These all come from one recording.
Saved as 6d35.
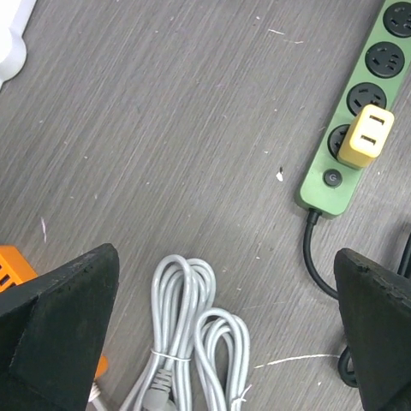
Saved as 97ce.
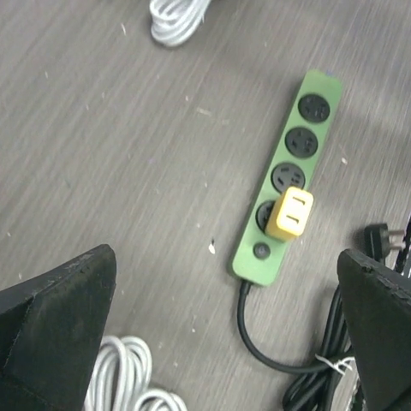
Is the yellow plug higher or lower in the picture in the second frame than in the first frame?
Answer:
Lower.
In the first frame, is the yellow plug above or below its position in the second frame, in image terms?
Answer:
Above.
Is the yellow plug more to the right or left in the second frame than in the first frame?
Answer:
Left.
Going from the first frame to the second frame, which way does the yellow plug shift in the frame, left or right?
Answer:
Left.
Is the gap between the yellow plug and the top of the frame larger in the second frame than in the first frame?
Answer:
Yes.
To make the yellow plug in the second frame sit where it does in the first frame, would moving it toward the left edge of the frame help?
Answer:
No.
